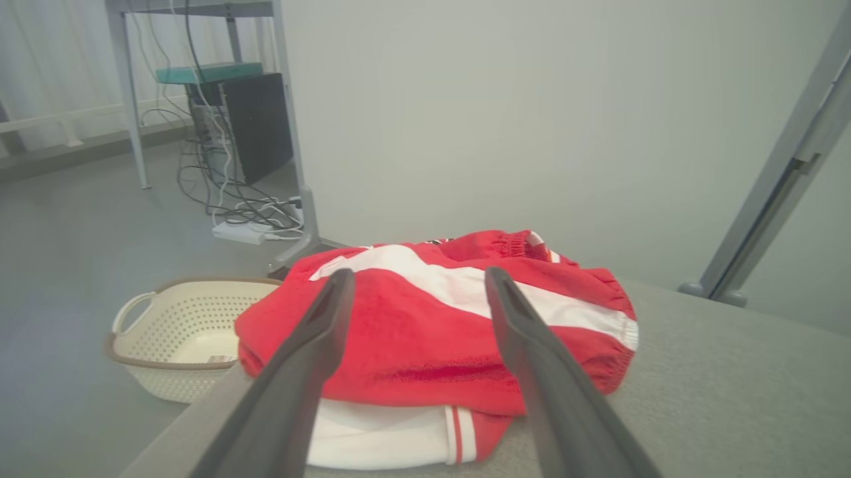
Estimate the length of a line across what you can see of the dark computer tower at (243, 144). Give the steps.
Real size ≈ 41.9 cm
Edge pixels: (233, 78), (249, 183)
Apparent size = sqrt((249 - 233)^2 + (183 - 78)^2) = 106 px
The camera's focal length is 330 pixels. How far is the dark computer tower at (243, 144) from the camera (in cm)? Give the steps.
Distance = focal length * real size / apparent size = 330 * 41.9 / 106 = 130.4 cm
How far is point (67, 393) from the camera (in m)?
0.58
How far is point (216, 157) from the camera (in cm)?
135.5
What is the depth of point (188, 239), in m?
1.06
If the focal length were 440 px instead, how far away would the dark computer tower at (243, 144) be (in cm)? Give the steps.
Distance = focal length * real size / apparent size = 440 * 41.9 / 106 = 173.9 cm
